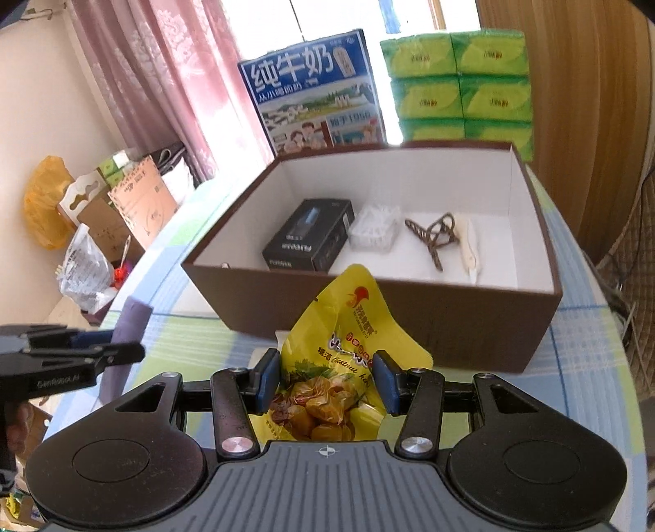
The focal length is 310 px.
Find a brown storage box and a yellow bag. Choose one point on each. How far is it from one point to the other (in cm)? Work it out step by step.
Brown storage box: at (492, 325), depth ≈ 20.5 cm
Yellow bag: at (328, 400), depth ≈ 12.3 cm
Difference in the image plane ≈ 12.4 cm
Depth difference = 20.5 - 12.3 = 8.2 cm
Straight-line distance = sqrt(difference in the image plane^2 + depth difference^2) = sqrt(12.4^2 + 8.2^2) = 14.9 cm
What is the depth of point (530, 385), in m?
0.231
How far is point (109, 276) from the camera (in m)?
1.063
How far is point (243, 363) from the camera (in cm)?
34.9
